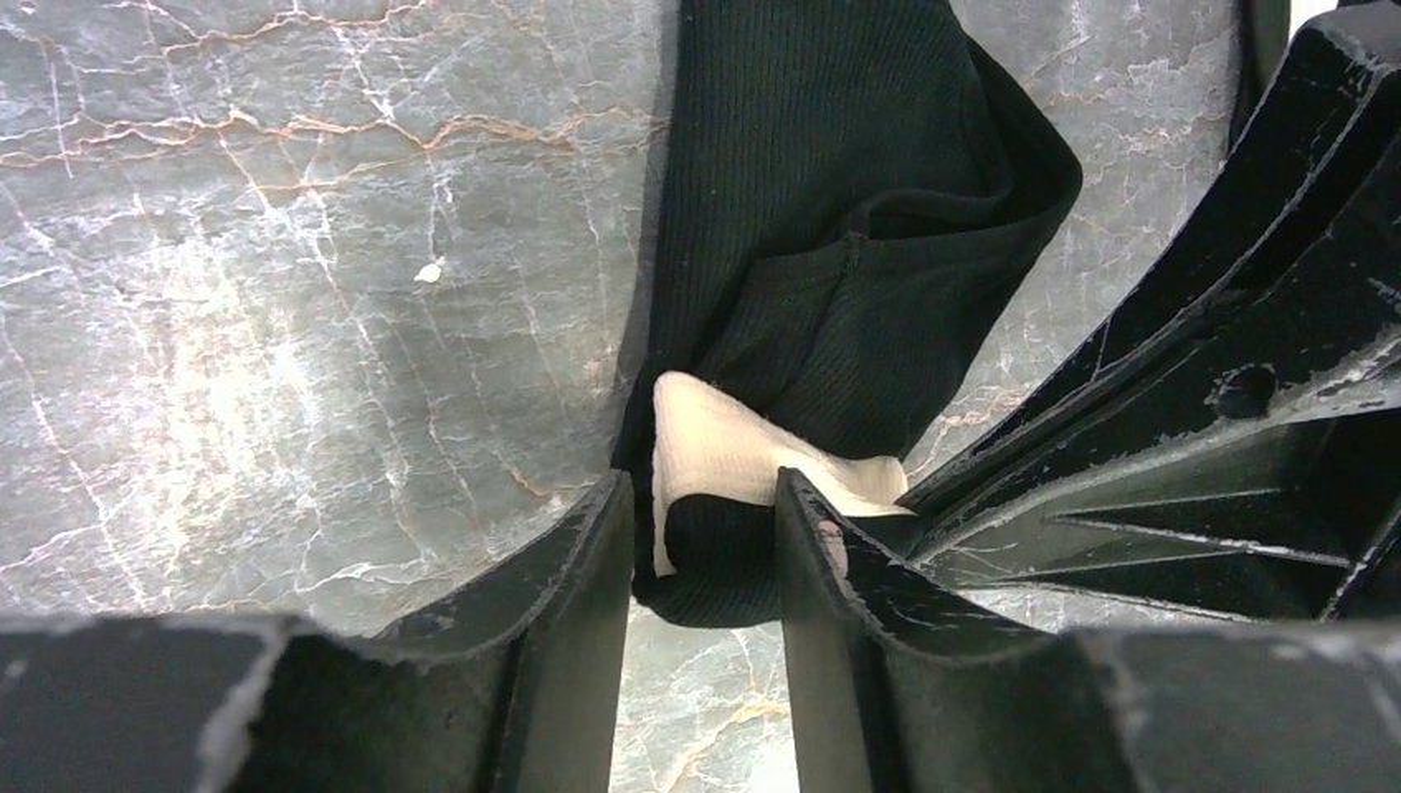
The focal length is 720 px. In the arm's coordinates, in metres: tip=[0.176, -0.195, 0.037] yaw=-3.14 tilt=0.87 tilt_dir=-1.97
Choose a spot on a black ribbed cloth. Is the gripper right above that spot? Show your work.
Black ribbed cloth: pixel (873, 182)
Spot straight below the gripper: (702, 487)
Offset right in the image ≈ 0.050 m
Offset up in the image ≈ 0.068 m
Image right, in the arm's axes = (cos(yaw), sin(yaw)) = (cos(-3.14), sin(-3.14)) = (-1.000, -0.002)
Image up, in the arm's axes = (-sin(yaw), cos(yaw)) = (0.002, -1.000)
Move = offset right × image right + offset up × image up = 0.050 × (-1.000, -0.002) + 0.068 × (0.002, -1.000) = (-0.050, -0.068) m
Target = tip + move = (0.176, -0.195) + (-0.050, -0.068) = (0.126, -0.263) m
Length of the move = √((-0.050)² + (-0.068)²) = 0.084 m
Lined up (within 0.02 m)? 0.084 ≥ 0.02, so no
